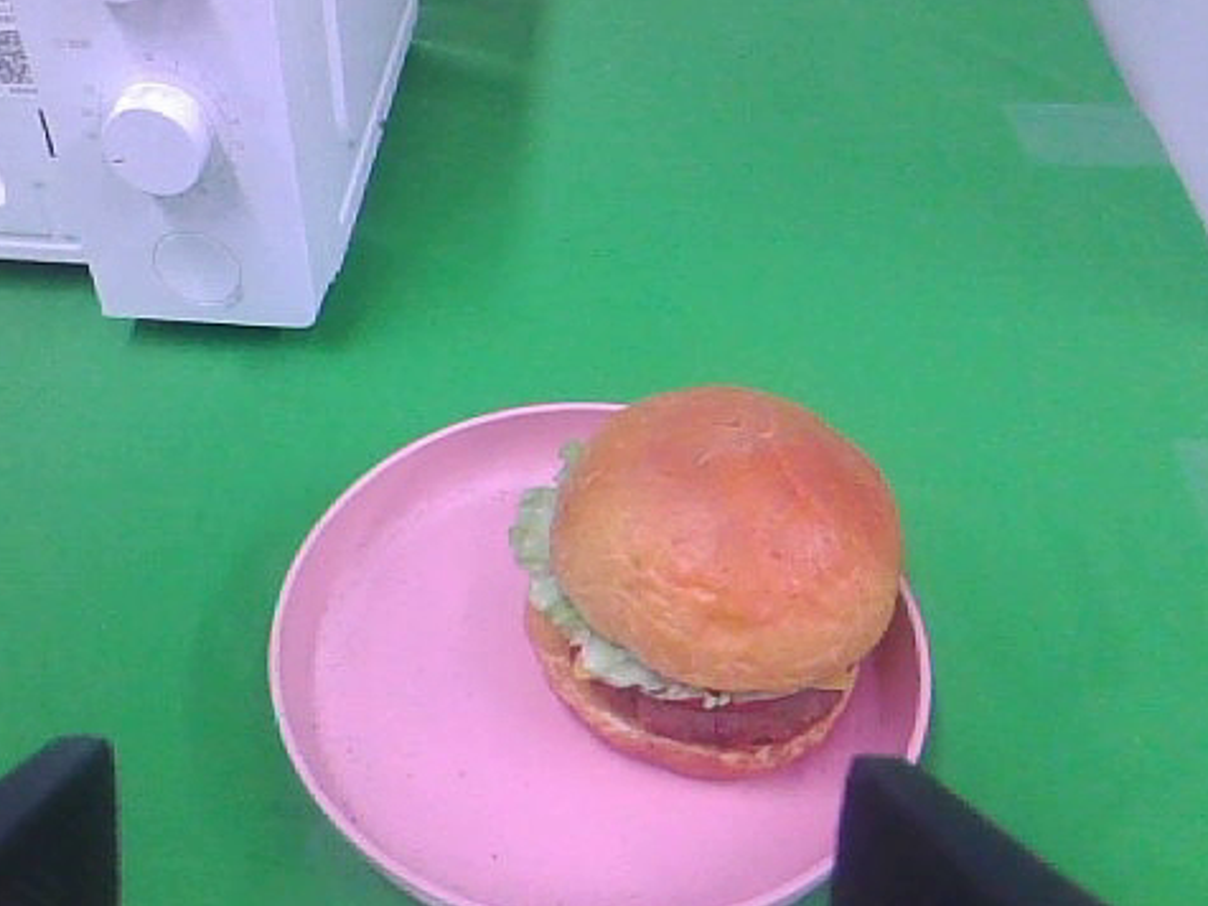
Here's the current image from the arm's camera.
Input: Give me the width of the burger, please. Use mm.
Output: 115
Input: What's the distance between the burger at pixel column 710, row 548 and the microwave at pixel column 151, row 115? Use mm.
Output: 250
Input: Estimate the camera's range to the burger. Use mm.
Output: 346
